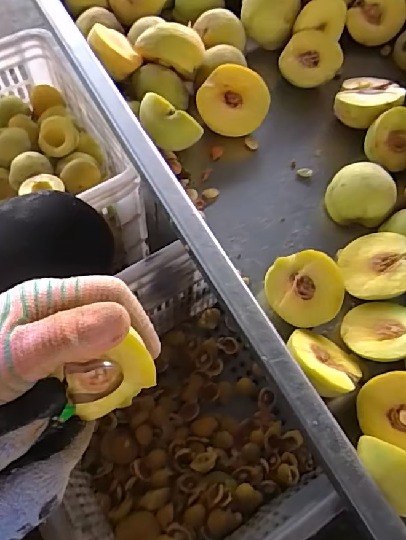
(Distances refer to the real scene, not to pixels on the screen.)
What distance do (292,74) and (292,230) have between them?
19.1 cm

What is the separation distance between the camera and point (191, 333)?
76.3 cm

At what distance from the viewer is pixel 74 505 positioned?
1.619 ft

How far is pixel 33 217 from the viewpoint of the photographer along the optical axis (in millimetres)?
415

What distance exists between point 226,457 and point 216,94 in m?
0.52

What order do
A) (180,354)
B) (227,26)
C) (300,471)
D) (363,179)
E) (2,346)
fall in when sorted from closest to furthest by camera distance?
(2,346) < (363,179) < (227,26) < (300,471) < (180,354)

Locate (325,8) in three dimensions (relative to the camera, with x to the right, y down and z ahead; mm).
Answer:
(133, -284, 504)

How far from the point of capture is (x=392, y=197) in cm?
40.9

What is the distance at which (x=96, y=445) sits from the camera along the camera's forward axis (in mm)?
648

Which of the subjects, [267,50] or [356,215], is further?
[267,50]

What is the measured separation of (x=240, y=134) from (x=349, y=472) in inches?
12.98

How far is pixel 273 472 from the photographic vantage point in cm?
65.1

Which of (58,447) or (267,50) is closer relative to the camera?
(58,447)

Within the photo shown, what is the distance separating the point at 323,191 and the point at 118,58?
24.6 cm

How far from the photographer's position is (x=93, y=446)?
64.9cm

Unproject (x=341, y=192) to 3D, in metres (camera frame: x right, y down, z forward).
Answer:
(0.128, -0.071, 0.416)

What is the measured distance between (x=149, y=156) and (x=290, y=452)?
51.6 centimetres

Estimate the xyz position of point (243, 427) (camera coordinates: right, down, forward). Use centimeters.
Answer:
(6.6, 26.0, 68.4)

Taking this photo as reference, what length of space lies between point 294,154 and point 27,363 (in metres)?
0.36

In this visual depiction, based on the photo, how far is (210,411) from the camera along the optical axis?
69.3cm

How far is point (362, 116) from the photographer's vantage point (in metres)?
0.45

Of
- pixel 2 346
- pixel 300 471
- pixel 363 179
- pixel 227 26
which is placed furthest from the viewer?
pixel 300 471
